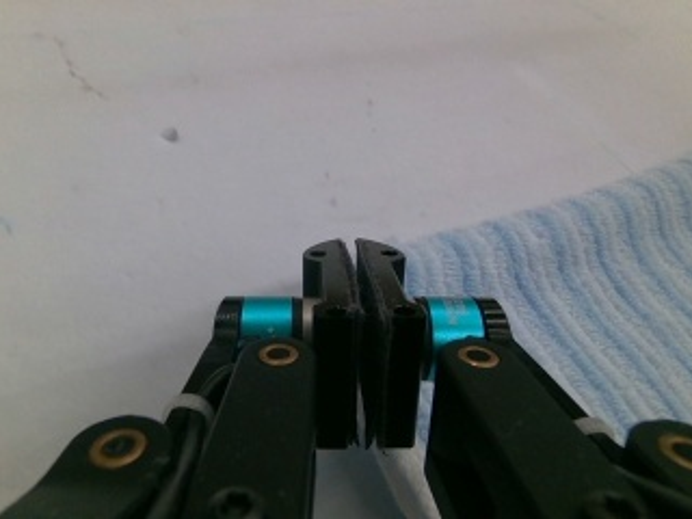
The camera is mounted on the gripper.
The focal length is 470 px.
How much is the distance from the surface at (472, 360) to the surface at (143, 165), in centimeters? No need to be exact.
12 centimeters

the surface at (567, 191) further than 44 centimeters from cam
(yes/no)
no

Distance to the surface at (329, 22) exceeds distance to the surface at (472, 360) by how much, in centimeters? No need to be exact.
16 centimeters

